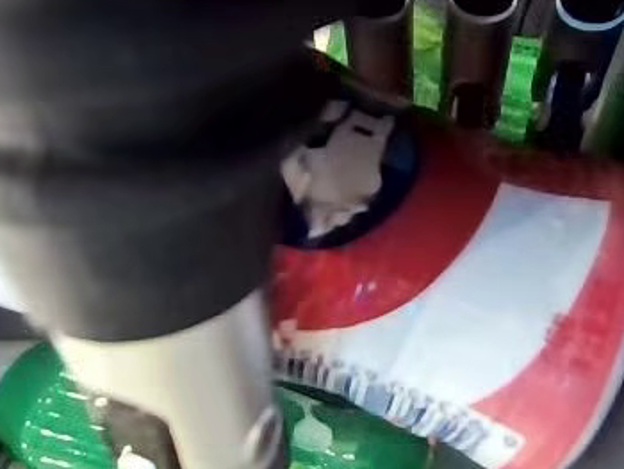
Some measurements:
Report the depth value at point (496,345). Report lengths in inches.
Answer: 3.2 inches
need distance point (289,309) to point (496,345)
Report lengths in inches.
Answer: 1.3 inches
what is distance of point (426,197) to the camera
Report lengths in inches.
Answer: 3.4 inches
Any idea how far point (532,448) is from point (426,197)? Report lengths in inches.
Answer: 1.7 inches
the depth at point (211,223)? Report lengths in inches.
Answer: 2.4 inches
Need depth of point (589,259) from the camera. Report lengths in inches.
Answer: 3.2 inches
